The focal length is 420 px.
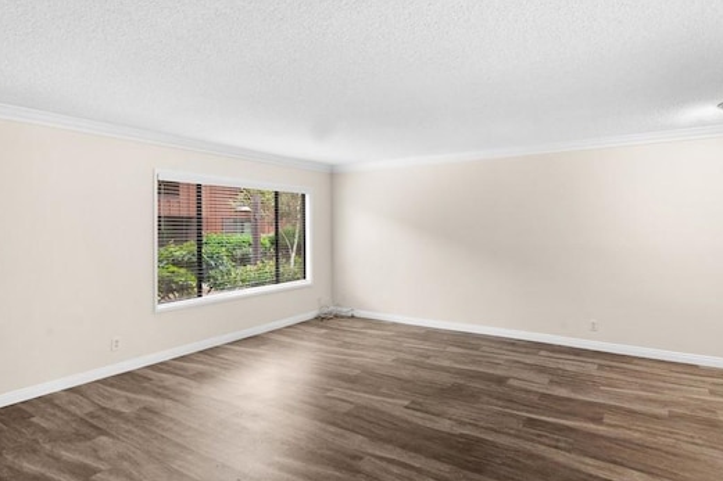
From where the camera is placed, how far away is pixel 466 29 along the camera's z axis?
2.15 metres

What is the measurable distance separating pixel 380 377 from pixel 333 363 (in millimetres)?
653

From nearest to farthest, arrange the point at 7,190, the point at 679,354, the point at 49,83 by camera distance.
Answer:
the point at 49,83, the point at 7,190, the point at 679,354

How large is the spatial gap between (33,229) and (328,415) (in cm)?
296

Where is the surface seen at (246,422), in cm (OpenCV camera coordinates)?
(-84, 134, 314)

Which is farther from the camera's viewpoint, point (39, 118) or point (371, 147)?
point (371, 147)

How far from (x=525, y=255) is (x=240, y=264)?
373 centimetres

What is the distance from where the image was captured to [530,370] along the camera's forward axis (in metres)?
4.10

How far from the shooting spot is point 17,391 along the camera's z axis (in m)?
3.63

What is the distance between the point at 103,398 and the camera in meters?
3.64

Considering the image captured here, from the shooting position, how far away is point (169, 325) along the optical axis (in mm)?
4768

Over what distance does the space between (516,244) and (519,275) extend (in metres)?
0.39

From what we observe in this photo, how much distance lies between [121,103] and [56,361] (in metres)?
2.34

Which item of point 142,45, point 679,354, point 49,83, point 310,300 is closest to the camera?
point 142,45

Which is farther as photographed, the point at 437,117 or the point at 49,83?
the point at 437,117

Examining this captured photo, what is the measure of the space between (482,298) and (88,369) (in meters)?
4.42

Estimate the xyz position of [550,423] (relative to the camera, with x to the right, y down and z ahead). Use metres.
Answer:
(1.37, 1.33, 2.98)

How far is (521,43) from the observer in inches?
90.4

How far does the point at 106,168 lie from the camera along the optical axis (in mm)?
4229

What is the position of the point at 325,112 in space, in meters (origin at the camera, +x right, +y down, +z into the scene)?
(-0.31, -1.11, 3.73)

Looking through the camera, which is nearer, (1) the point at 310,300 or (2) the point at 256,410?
(2) the point at 256,410

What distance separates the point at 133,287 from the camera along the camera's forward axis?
4.46 meters

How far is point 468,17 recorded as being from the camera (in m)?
2.02
